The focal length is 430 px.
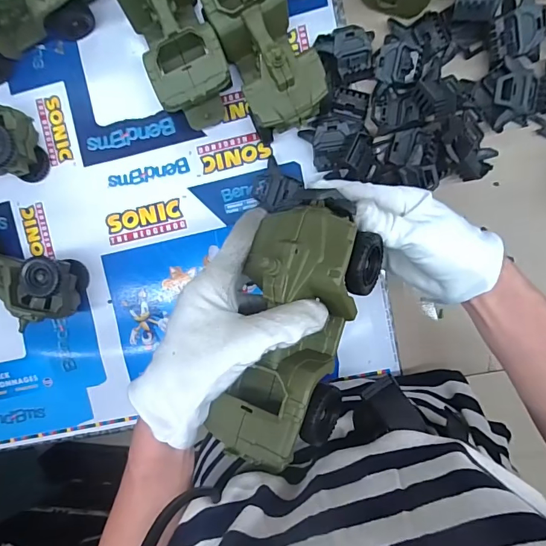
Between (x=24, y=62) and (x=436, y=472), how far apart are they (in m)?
0.600

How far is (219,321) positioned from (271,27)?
13.38 inches

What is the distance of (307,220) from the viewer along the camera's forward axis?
30.0 cm

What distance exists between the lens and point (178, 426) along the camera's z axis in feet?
0.884

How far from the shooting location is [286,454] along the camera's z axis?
10.33 inches

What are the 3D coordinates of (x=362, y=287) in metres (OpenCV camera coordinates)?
(0.062, 0.012, 0.309)

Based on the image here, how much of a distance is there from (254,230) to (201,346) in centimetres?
9.8

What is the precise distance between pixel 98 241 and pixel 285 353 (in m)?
0.327

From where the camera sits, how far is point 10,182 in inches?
20.41

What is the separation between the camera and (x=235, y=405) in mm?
289

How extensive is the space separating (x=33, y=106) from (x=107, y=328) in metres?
0.282

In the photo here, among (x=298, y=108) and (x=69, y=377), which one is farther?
(x=69, y=377)

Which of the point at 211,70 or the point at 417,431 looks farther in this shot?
the point at 211,70

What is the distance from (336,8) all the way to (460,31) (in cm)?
13.4

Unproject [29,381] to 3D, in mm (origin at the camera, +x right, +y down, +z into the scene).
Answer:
(-318, 142, 519)

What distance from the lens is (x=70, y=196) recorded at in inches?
20.45

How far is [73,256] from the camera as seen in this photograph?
20.34 inches

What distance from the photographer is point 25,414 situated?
20.44 inches

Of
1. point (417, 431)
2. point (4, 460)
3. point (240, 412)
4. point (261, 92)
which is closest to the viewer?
point (240, 412)

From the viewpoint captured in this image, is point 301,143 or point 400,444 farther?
point 301,143

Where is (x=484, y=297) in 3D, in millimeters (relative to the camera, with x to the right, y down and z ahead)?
(161, 22, 343)

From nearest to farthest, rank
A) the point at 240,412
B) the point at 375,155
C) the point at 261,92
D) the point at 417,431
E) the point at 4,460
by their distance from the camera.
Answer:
the point at 240,412 < the point at 417,431 < the point at 261,92 < the point at 375,155 < the point at 4,460

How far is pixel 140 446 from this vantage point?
277 millimetres
